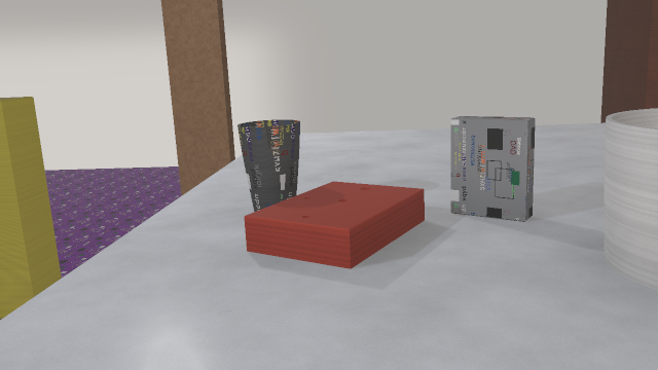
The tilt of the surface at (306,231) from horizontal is 90°.
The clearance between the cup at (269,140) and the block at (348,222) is 1 in.
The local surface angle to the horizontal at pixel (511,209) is 90°.
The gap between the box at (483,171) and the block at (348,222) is 1 in.
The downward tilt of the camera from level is 12°.
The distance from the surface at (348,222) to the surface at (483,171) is 5 in.
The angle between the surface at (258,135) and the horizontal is 86°.
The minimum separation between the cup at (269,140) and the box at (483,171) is 4 in.
